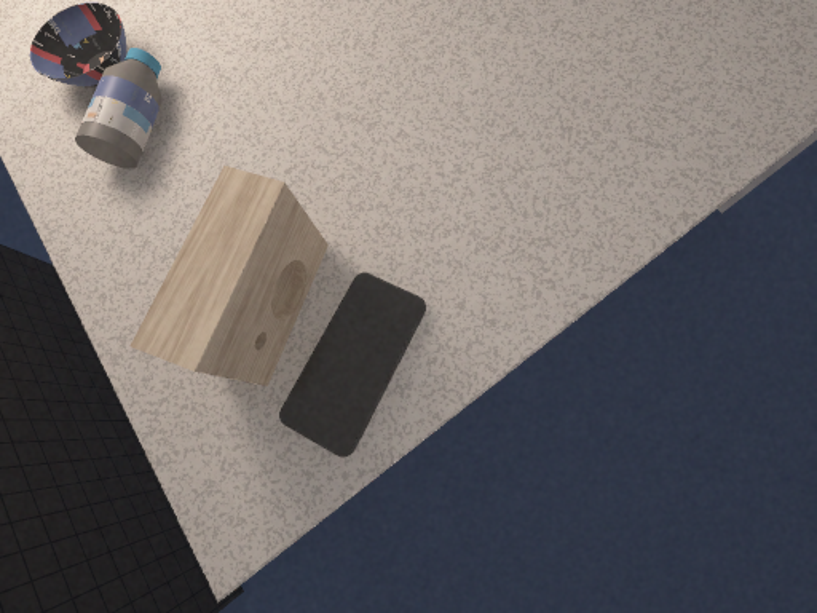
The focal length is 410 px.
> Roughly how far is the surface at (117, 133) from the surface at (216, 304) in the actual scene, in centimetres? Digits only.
26
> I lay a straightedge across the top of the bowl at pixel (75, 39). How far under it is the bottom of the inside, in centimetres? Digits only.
4
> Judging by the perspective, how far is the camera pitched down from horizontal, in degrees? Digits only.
73
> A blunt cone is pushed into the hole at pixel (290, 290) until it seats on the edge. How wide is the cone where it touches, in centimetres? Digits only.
5
